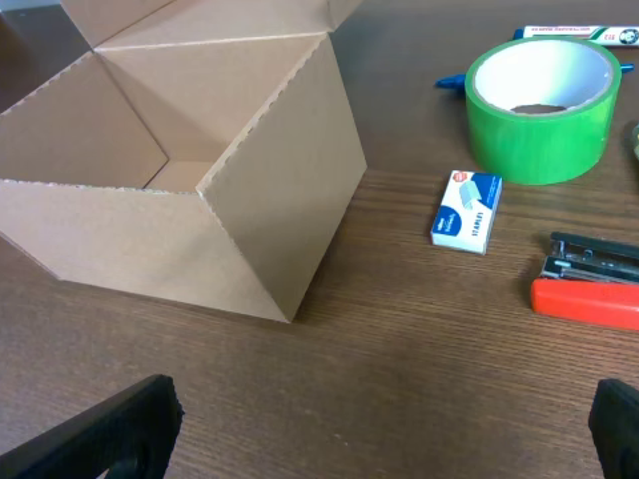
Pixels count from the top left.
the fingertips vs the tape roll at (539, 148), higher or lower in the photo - Lower
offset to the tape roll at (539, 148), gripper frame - 8.8 centimetres right, 1.4 centimetres up, 17.9 centimetres forward
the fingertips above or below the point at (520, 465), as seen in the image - Above
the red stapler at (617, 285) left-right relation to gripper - Right
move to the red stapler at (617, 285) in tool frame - 10.7 centimetres right, 3.2 centimetres down, 10.2 centimetres forward
